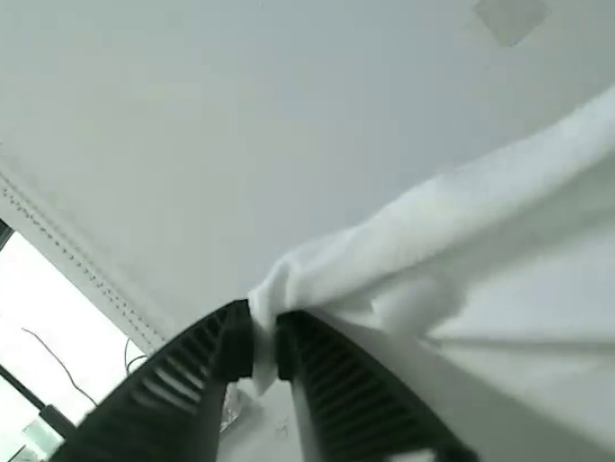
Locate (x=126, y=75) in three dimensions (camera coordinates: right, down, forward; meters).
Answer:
(-0.175, -0.150, 0.487)

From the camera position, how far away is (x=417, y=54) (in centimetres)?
44.6

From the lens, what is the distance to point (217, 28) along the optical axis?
18.37 inches

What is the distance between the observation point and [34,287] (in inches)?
49.68

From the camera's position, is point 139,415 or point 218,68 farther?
point 218,68

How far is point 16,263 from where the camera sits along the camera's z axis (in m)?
1.251

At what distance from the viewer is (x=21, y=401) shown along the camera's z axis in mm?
1347

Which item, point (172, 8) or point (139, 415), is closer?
point (139, 415)

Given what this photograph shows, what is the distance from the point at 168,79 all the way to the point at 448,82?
0.258 meters

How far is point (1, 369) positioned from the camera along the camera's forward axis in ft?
4.417

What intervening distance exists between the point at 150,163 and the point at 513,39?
347 millimetres

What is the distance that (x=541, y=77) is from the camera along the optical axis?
436mm

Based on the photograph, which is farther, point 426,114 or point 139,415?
point 426,114

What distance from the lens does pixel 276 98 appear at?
470 millimetres

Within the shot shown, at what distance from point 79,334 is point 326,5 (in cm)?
111.5

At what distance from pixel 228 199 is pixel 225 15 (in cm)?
17.0

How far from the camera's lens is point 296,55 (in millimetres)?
461

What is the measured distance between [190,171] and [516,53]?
1.019ft

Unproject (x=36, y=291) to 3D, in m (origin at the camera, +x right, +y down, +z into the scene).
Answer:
(-0.683, 0.153, 1.264)

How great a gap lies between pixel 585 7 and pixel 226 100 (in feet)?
1.029

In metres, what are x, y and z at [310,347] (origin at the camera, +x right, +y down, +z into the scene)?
(0.001, 0.026, 0.112)
